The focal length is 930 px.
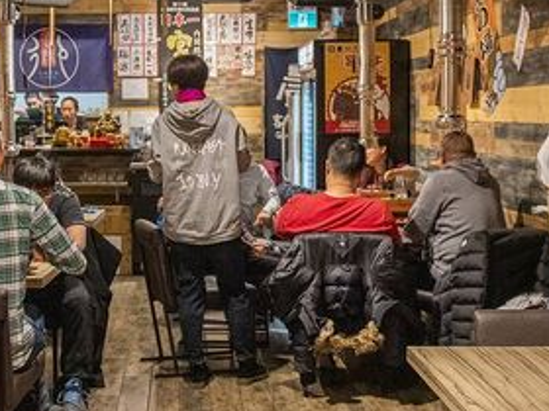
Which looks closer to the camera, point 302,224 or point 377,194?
point 302,224

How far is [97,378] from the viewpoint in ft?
17.1

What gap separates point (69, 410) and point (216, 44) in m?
8.38

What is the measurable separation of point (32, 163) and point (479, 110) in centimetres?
352

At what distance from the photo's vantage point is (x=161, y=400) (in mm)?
4978

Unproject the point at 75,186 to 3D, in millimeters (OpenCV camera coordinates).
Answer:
(-1871, -174, 8576)

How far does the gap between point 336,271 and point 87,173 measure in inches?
169

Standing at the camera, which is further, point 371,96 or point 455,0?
point 371,96

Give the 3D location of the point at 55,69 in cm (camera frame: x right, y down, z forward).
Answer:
(-290, -181, 1200)

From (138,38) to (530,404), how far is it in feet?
34.3

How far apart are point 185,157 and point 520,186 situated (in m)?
2.29

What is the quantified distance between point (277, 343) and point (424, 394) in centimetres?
126

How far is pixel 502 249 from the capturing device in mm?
4886

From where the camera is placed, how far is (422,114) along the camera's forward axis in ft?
28.0

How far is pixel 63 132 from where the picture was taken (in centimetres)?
890

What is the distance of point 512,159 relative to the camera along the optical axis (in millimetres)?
6249

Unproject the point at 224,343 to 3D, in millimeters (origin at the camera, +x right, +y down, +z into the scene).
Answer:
(-323, 862, 5899)

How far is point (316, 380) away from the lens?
509cm

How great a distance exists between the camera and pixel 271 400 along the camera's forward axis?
16.4ft

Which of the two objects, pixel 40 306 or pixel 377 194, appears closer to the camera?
pixel 40 306

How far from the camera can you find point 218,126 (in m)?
5.23

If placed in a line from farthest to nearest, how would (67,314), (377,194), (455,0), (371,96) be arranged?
(371,96) > (377,194) > (455,0) > (67,314)

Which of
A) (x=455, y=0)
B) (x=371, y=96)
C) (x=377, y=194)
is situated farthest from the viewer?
(x=371, y=96)
